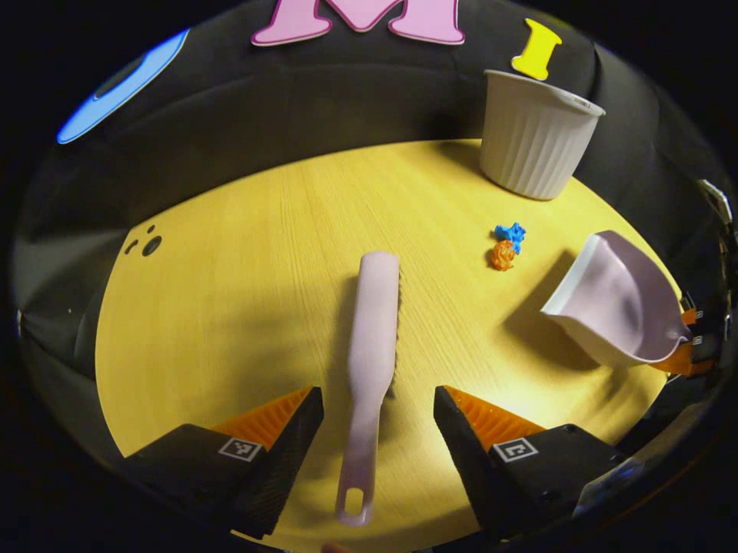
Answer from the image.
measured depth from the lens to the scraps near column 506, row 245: 0.255 m
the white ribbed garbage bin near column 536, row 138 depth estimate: 0.244 m
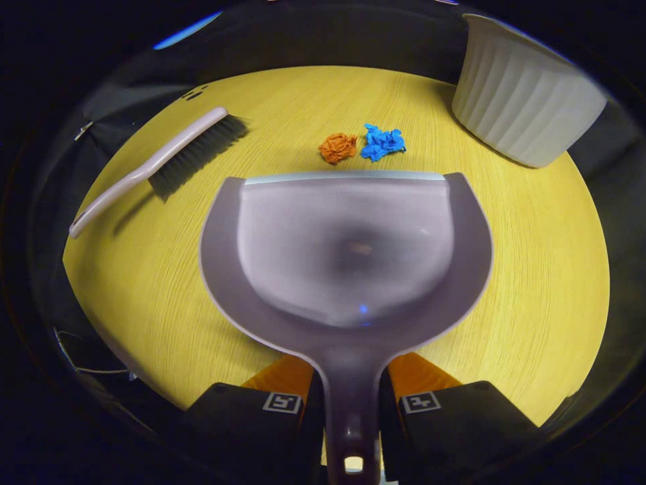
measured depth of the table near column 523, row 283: 0.128 m
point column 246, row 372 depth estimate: 0.132 m
